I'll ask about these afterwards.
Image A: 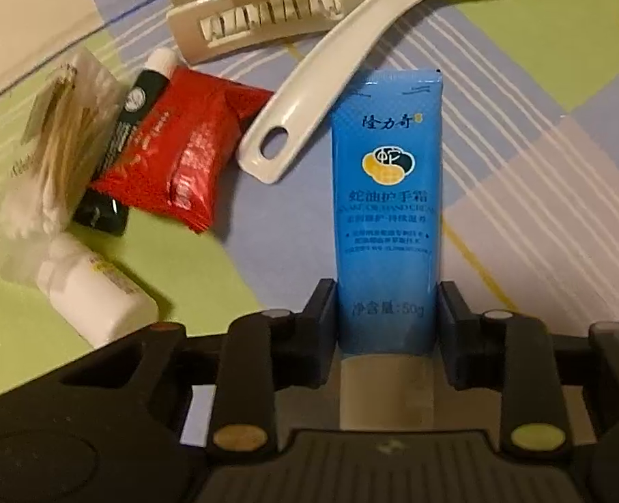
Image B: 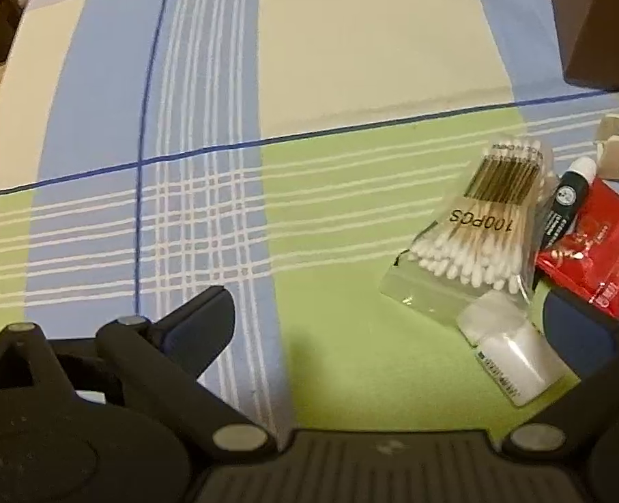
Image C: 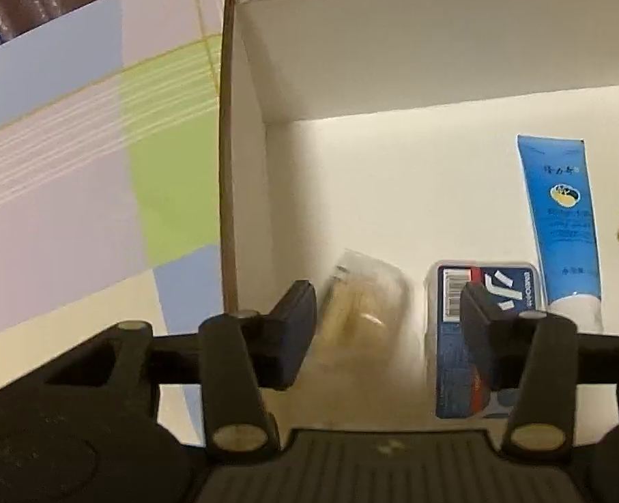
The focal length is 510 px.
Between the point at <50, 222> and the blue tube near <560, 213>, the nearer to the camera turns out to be the blue tube near <560, 213>.
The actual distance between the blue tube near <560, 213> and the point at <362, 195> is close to 11.6 cm.
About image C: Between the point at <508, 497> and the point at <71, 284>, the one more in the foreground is the point at <508, 497>.
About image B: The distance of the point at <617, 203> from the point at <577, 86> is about 8.8 cm.
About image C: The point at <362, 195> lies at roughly 29.8 cm from the camera.
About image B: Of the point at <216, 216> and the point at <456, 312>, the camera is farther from the point at <216, 216>.
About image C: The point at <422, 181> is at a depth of 29.7 cm.
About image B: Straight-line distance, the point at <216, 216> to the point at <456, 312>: 12.9 cm.
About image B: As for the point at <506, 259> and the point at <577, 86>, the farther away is the point at <577, 86>.
